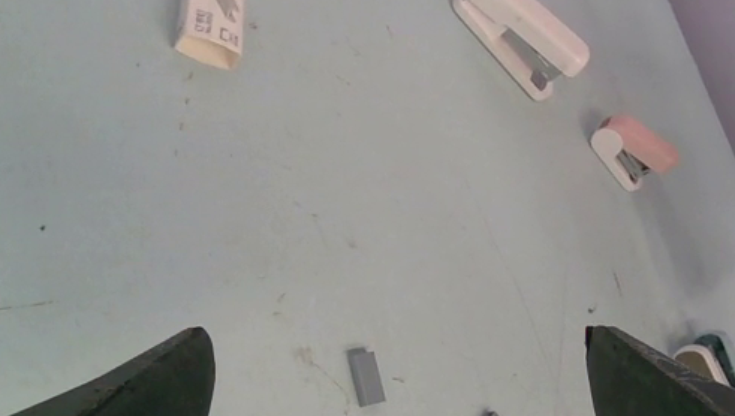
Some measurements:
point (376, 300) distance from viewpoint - 348 mm
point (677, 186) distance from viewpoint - 599 mm
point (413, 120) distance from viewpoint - 422 mm
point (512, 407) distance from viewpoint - 372 mm
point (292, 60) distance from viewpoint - 383 mm
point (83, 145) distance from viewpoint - 292 mm
